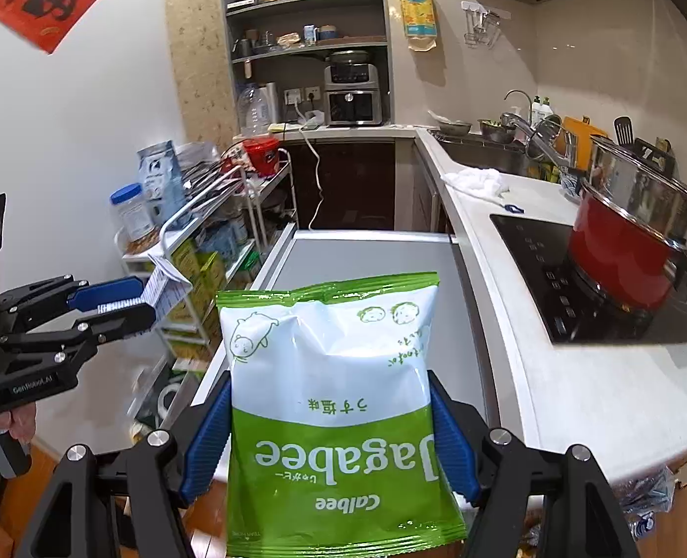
<question>Let me know the depth of the surface at 264,192. I need it in inches.</question>
<answer>45.0 in</answer>
<question>I'm wondering how far the surface at 269,79 is from the surface at 392,160. I need it in inches.</question>
<answer>33.0 in</answer>
<question>Report the depth value at the surface at 385,99. I need it in inches.</question>
<answer>50.4 in</answer>
